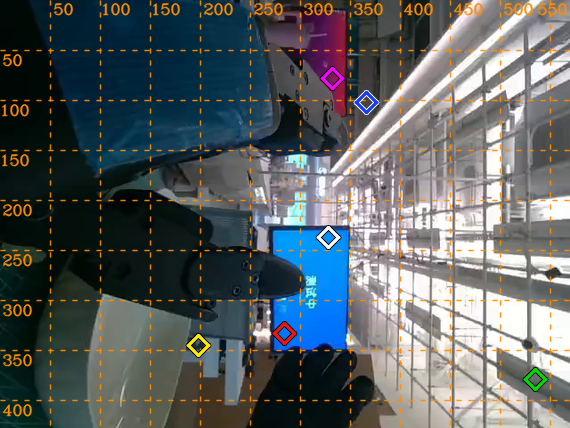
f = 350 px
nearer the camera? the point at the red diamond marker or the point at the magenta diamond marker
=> The point at the red diamond marker.
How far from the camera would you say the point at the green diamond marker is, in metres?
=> About 2.87 m.
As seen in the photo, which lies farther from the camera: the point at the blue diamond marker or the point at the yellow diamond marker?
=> The point at the blue diamond marker.
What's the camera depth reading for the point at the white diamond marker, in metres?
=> About 1.57 m.
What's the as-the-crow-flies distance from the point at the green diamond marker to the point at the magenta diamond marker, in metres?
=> About 2.95 m.
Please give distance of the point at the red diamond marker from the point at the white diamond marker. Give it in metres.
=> About 0.47 m.
